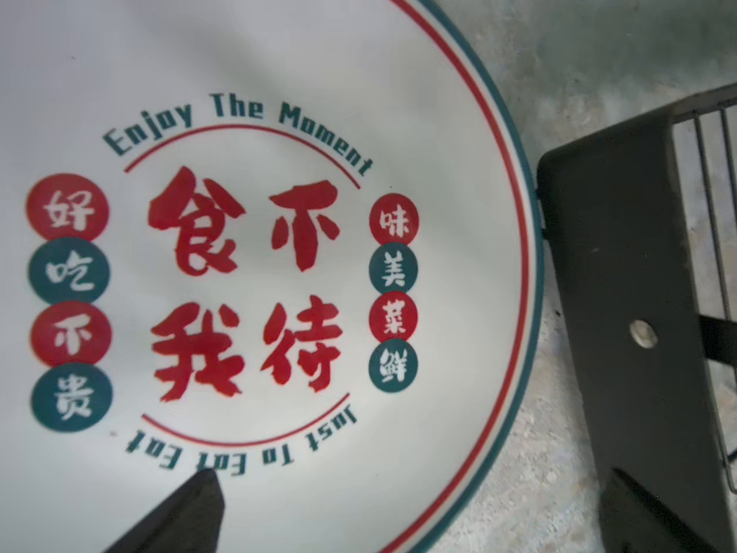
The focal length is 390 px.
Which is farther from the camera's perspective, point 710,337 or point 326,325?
point 326,325

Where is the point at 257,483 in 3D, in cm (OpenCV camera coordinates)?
(-3.5, 6.3, 13.6)

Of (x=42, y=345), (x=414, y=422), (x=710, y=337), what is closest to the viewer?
(x=710, y=337)

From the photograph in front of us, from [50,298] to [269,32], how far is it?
0.10m

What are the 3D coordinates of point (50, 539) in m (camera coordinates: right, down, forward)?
(-0.085, 0.066, 0.119)

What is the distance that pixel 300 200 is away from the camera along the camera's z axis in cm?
13.3

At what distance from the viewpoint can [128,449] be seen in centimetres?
12.7

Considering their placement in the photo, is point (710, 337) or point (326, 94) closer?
point (710, 337)

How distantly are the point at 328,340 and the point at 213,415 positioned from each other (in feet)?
0.13

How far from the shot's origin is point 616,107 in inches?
6.62

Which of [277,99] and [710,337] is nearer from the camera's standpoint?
[710,337]

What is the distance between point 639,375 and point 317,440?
0.11 m

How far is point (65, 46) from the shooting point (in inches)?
4.37

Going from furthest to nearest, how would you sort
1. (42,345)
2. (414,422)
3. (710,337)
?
(414,422) → (42,345) → (710,337)

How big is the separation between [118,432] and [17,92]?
3.59 inches

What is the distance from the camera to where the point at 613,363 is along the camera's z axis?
124 millimetres

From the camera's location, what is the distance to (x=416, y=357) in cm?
14.6

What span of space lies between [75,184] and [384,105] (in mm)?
94

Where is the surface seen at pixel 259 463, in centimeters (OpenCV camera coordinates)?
(-3.5, 5.7, 13.6)

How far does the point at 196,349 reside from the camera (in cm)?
13.0

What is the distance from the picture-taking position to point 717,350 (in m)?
0.10

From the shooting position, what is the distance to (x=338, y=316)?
14.0cm

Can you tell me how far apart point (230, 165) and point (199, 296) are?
0.04 m
